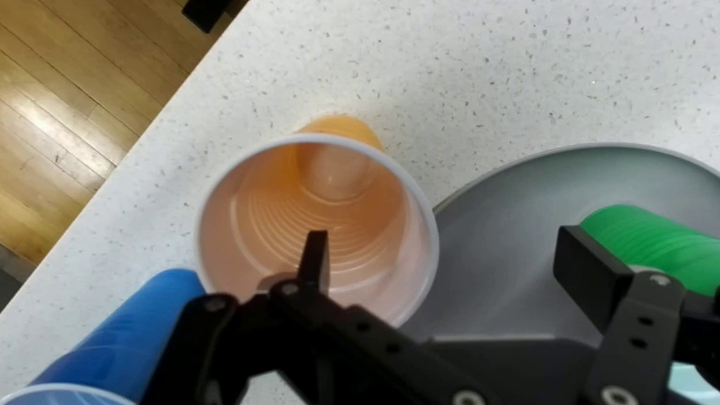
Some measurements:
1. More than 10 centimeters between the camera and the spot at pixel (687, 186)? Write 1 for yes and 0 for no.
1
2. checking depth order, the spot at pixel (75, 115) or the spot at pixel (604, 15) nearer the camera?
the spot at pixel (604, 15)
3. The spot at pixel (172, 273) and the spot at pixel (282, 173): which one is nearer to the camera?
the spot at pixel (282, 173)
